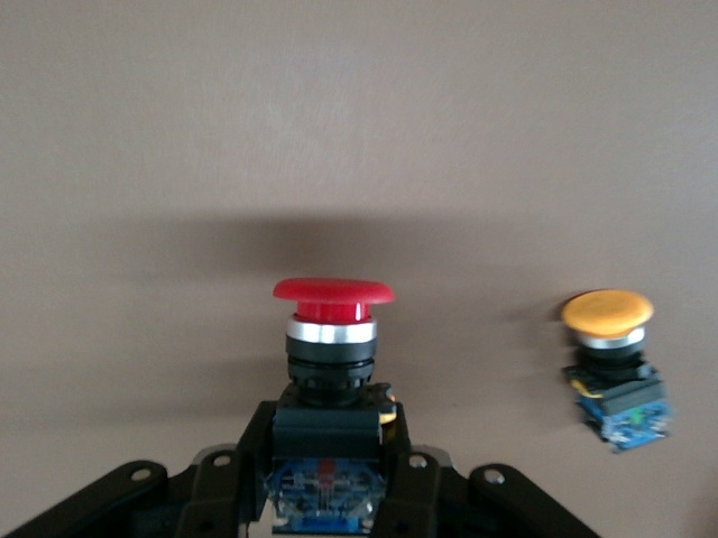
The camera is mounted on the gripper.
the button near 332,336 depth (from camera) ... 0.138 m
the spot at pixel 542,311 distance to camera ... 0.235 m
farther item, the spot at pixel 435,502 vs the spot at pixel 588,169 ... the spot at pixel 588,169
the spot at pixel 52,294 z distance from camera ... 0.210 m
line length the spot at pixel 52,303 to the button near 332,336 ... 0.161 m
the spot at pixel 52,303 range from camera ... 0.211 m
